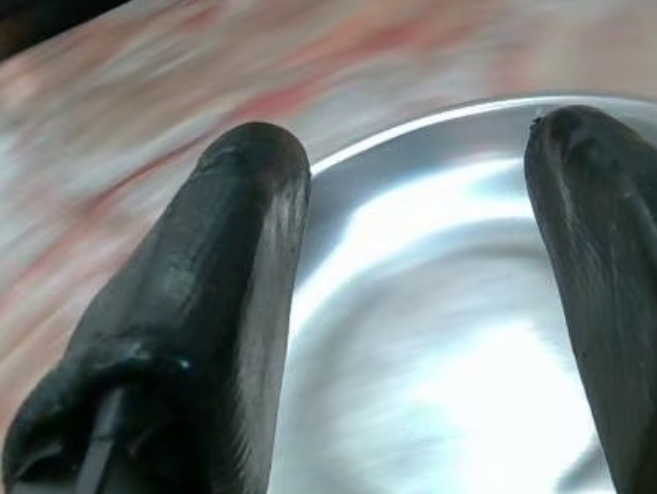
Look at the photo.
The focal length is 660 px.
By how much does the camera's distance to pixel (291, 26) exceed its distance to pixel (66, 231)? In metres, please. about 0.141m
Work out whether pixel (504, 399) or pixel (273, 92) is the more distant one. pixel (273, 92)
How far is pixel (126, 221) from me, looking through this camera? In metres, please. about 0.341m
Work out how far pixel (89, 283) is from the camera's viewpoint. In metres, please. about 0.305m
